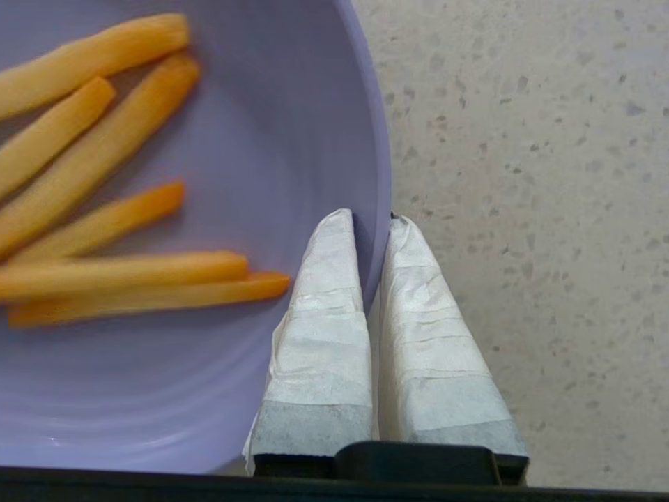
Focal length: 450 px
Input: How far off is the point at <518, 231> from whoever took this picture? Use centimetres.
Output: 13.4 cm
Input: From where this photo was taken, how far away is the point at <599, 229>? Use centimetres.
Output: 13.3 cm
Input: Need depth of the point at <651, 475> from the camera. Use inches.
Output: 6.7 in
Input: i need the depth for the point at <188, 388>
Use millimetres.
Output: 158 mm
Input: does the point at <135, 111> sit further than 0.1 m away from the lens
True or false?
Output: true
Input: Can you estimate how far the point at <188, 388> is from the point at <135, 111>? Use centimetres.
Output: 9.5 cm
